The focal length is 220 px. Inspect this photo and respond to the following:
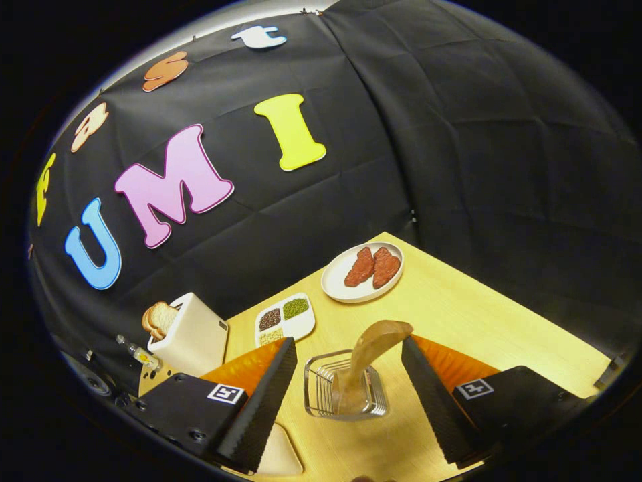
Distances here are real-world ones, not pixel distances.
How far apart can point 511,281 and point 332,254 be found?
0.716 meters

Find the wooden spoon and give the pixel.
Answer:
(368,355)

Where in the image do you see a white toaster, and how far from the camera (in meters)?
[189,341], 0.353 meters

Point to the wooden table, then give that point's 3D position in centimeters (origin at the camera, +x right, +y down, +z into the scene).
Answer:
[485,321], at (25.0, 14.2, 23.8)

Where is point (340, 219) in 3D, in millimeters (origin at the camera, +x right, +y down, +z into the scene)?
(66, -83, 747)

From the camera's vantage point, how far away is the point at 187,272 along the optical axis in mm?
581

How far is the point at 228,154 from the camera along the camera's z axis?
558 mm

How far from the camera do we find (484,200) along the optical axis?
55.9cm

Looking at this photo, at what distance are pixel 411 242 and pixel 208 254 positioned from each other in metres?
0.811

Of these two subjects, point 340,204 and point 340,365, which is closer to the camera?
point 340,365

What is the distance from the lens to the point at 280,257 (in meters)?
0.695

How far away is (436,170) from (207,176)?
0.766 m

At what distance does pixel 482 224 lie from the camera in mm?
602

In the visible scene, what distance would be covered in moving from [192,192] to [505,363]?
0.814m

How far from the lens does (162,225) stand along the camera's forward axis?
1.700ft

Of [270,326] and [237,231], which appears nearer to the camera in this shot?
[270,326]

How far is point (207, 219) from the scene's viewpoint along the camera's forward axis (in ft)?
1.896

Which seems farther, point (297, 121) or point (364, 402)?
point (297, 121)

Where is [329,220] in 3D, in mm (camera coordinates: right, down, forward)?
(28, -79, 732)

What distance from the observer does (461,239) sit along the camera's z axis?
0.708 m

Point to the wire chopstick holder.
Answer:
(344, 395)
